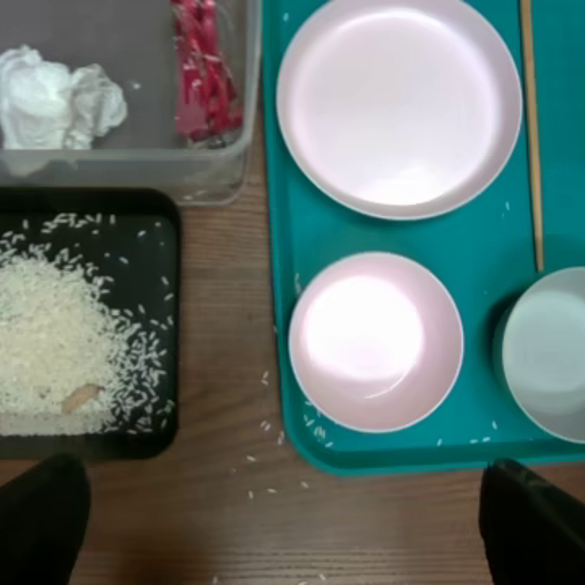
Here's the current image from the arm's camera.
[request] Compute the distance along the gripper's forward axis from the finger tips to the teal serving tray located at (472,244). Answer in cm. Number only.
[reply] 31.6
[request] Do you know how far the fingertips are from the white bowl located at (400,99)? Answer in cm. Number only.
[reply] 38.0
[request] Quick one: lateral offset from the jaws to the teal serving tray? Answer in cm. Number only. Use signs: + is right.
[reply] 14.3
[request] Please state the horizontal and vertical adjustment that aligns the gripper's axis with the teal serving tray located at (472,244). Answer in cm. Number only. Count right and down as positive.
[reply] 14.3, 7.4
